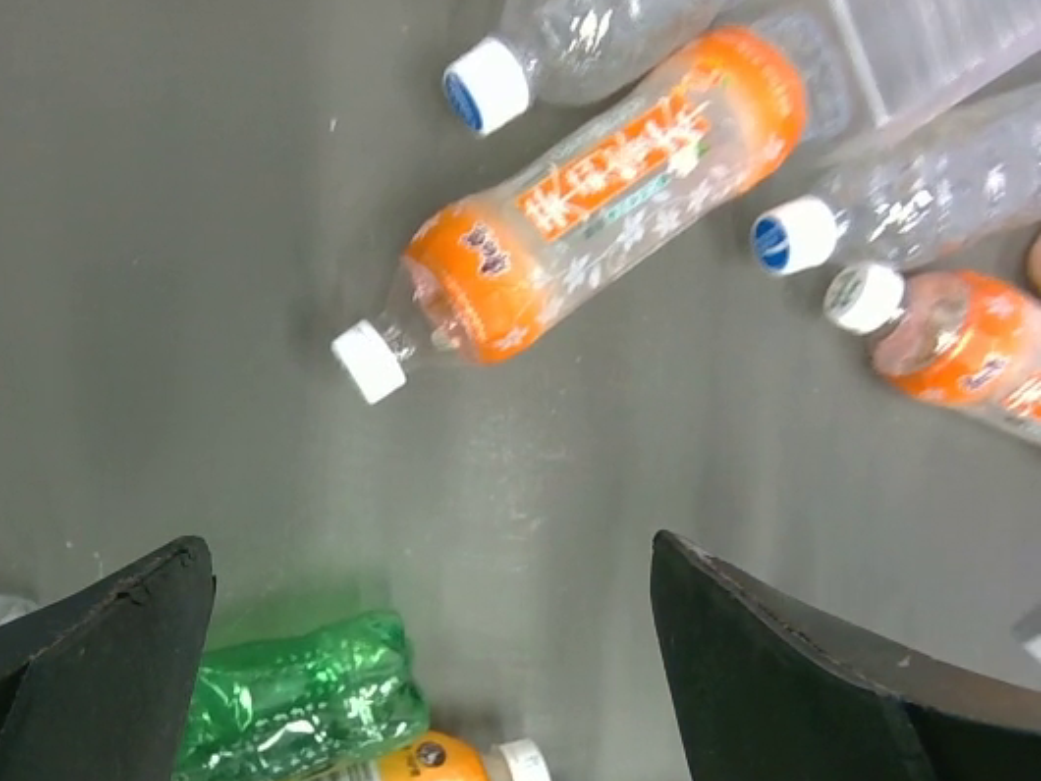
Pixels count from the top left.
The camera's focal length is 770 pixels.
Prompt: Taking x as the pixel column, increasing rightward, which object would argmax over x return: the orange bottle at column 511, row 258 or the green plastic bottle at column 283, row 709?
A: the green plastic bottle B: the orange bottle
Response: B

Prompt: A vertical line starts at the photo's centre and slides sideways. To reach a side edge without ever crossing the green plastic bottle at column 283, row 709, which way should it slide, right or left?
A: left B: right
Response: B

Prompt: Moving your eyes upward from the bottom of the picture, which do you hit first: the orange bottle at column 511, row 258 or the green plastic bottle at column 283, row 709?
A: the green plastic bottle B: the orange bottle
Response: A

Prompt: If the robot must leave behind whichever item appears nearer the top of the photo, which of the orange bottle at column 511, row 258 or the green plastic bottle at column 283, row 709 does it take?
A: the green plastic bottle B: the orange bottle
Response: A

